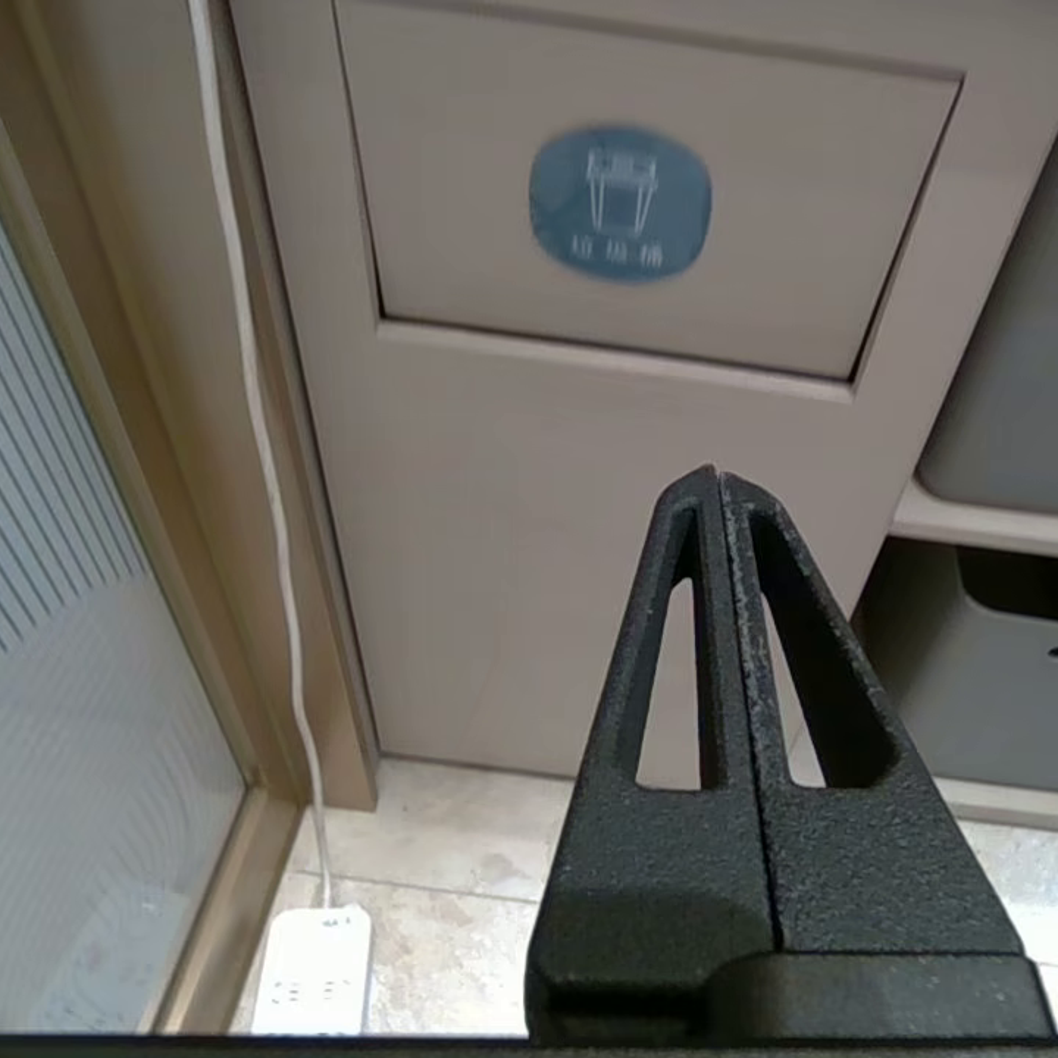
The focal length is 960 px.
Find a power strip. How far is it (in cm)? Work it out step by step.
Location: (318, 957)
Opposite edges: (263, 968), (369, 971)
Size in pixels = √((369 − 263)² + (971 − 968)²) = 106 px
Physical size ≈ 9.4 cm
Depth = focal length × physical size ÷ size in pixels = 960 × 9.4 ÷ 106 = 85.1 cm
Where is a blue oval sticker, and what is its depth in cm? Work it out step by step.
Location: (617, 181)
Opposite edges: (529, 204), (710, 204)
Size in pixels = 710 − 529 = 181 px
Physical size ≈ 10.0 cm
Depth = focal length × physical size ÷ size in pixels = 960 × 10.0 ÷ 181 = 53.0 cm
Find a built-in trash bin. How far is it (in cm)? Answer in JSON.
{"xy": [1036, 651], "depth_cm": 82.1}
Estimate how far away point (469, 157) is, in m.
0.51
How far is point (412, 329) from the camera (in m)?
0.60
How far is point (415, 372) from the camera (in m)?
0.62
